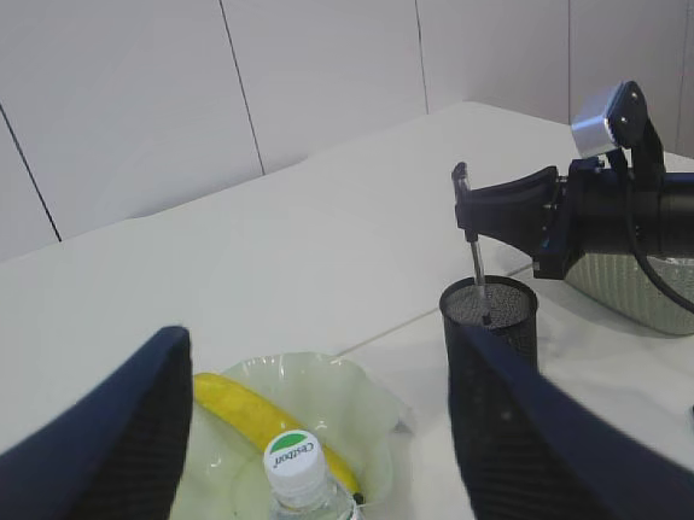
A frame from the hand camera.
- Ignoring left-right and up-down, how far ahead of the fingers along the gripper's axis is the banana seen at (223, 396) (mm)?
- Close to 338 millimeters.
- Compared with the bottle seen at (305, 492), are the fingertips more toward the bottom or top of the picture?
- The fingertips are closer to the top edge than the bottle seen at (305, 492).
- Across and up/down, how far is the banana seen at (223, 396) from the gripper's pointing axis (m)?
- You'd move 0.081 meters to the left and 0.276 meters down.
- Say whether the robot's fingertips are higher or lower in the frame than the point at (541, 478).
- The robot's fingertips are higher in the frame.
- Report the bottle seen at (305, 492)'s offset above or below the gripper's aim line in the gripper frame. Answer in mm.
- It's 177 millimeters down in the gripper's frame.
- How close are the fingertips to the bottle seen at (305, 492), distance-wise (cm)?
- Something like 22.4 centimeters.
